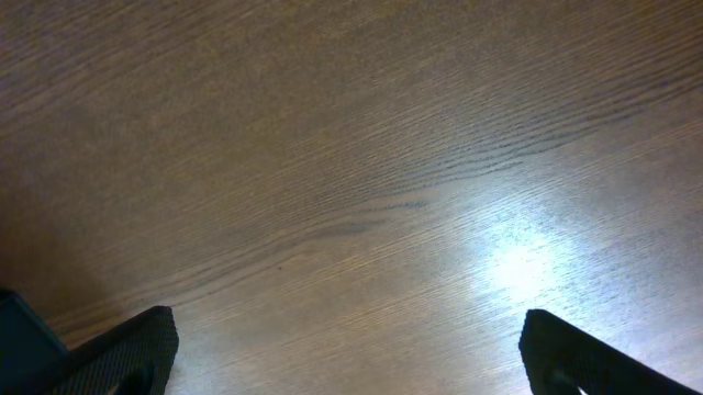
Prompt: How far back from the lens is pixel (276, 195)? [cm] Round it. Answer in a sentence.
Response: The distance from the camera to pixel (276, 195) is 27 centimeters.

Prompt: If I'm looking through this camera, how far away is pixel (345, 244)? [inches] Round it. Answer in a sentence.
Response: Pixel (345, 244) is at a depth of 11 inches.

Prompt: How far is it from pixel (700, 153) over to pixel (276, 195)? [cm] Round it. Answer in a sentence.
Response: The actual distance between pixel (700, 153) and pixel (276, 195) is close to 32 centimeters.

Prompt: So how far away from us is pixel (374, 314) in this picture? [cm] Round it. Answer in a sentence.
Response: The range from the camera to pixel (374, 314) is 30 centimeters.

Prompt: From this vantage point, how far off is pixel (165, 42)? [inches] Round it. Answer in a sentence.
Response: Pixel (165, 42) lies at roughly 9 inches from the camera.

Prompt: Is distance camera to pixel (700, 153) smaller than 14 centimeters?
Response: No.

